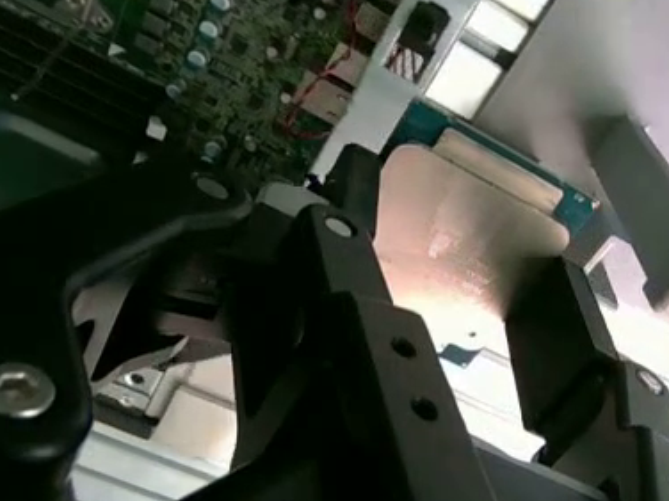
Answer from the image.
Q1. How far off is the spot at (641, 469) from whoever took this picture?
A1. 87 millimeters

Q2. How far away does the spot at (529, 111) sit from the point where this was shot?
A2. 349 millimeters

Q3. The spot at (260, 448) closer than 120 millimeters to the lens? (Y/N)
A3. Y

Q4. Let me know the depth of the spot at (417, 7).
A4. 172 millimeters

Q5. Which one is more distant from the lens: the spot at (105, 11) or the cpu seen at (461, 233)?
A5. the spot at (105, 11)

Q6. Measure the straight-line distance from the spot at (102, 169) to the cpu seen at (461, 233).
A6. 267 millimeters

